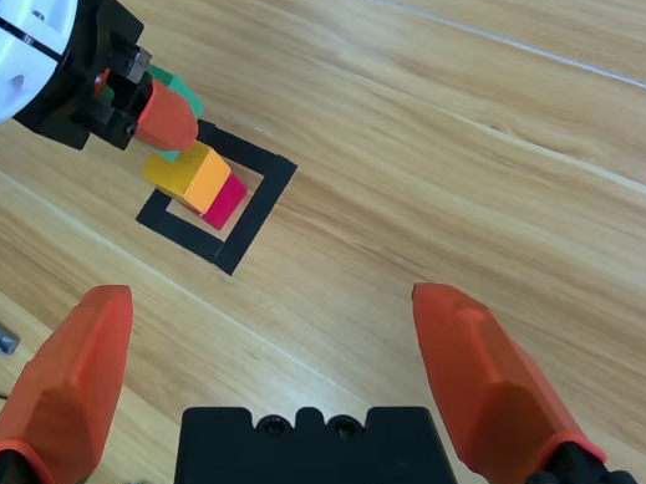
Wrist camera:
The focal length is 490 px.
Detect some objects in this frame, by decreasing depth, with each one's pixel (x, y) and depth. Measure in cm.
- black tape square: [276, 171], 39.1 cm
- red block: [233, 192], 37.0 cm
- yellow block: [199, 173], 32.1 cm

